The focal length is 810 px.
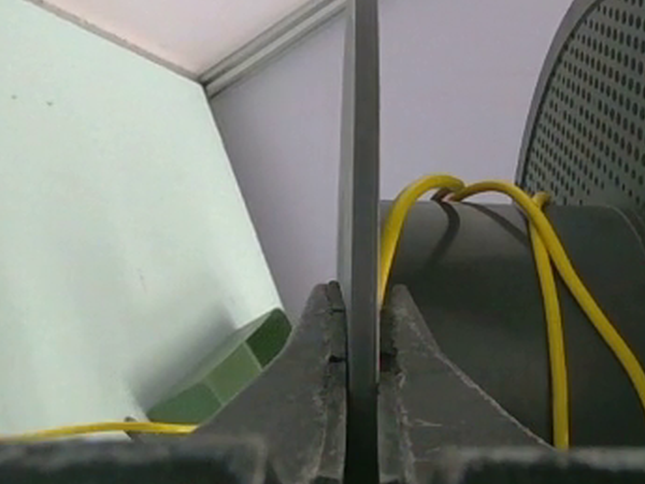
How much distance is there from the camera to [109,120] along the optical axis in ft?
2.800

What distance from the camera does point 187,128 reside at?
0.993 meters

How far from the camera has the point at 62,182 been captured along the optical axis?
740 mm

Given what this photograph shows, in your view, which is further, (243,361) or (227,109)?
(227,109)

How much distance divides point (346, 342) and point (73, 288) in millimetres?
613

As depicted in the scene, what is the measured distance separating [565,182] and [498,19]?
2.671ft

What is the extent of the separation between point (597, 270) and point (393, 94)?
0.873 meters

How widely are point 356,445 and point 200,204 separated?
2.821 ft

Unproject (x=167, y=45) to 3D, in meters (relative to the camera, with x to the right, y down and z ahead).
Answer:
(-0.197, -0.251, 1.031)

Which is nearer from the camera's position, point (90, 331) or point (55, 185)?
point (90, 331)

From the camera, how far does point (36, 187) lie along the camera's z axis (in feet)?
2.320

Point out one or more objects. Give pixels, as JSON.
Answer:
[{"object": "yellow cable", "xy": [552, 299]}]

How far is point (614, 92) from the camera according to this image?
0.555 feet

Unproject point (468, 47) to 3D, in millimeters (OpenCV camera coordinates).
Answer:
(179, -239, 968)

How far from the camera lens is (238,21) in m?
1.037

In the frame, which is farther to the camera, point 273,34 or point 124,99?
point 273,34

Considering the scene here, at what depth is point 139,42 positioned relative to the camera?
3.276ft

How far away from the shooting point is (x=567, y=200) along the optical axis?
19.4 centimetres
